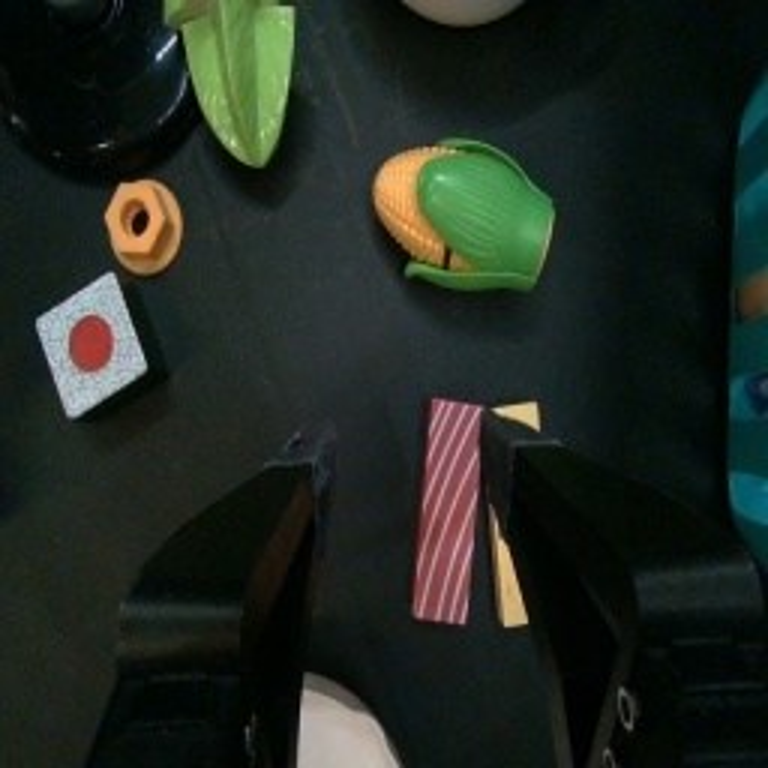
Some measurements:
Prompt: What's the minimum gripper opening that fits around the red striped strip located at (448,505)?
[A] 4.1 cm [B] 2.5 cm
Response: B

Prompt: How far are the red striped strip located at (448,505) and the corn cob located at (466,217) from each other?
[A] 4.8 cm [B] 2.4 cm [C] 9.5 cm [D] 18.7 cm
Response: C

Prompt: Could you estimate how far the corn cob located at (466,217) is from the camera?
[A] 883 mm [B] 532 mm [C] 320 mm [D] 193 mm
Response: D

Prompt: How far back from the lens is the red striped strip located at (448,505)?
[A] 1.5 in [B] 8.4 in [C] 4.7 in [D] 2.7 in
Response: B

